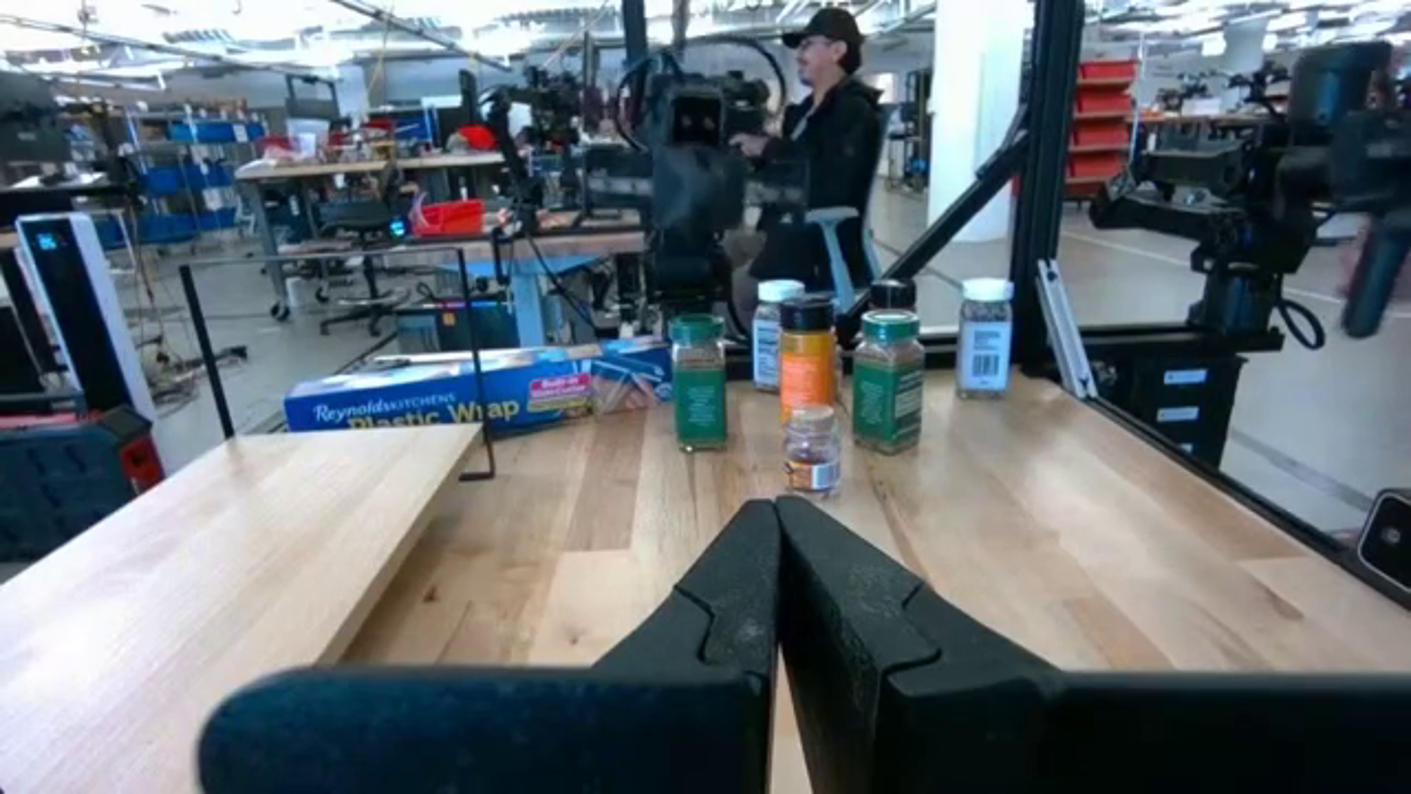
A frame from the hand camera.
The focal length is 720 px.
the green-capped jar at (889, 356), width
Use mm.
54 mm.
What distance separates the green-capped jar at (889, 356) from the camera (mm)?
556 mm.
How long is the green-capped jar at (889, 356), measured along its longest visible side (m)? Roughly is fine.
0.11 m.
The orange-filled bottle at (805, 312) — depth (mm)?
594 mm.
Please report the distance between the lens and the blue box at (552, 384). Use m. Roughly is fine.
0.66 m.
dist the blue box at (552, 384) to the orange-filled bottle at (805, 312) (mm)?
244 mm.
